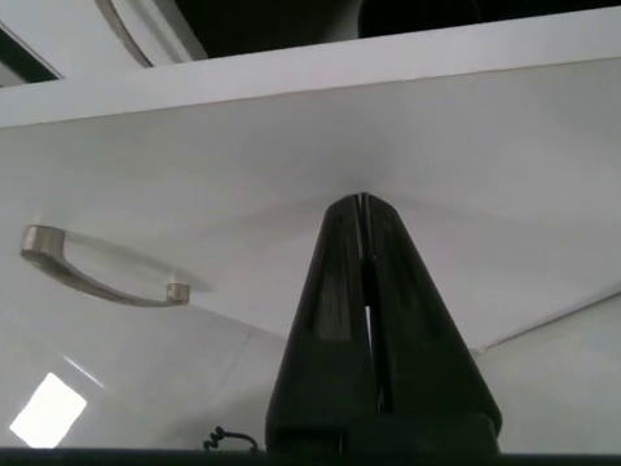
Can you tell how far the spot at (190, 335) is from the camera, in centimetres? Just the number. 97.7
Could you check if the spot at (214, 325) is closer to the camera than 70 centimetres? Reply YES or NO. NO
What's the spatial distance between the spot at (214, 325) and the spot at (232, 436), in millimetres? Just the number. 239
